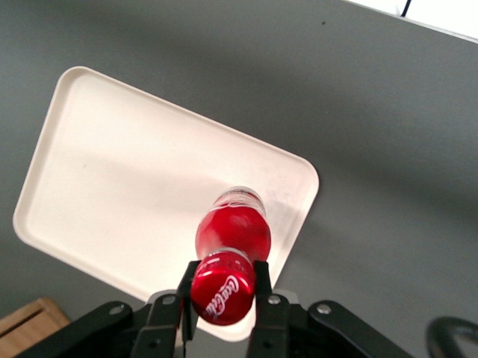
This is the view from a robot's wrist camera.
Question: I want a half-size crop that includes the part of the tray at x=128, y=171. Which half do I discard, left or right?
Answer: right

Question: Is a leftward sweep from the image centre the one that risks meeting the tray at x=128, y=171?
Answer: yes

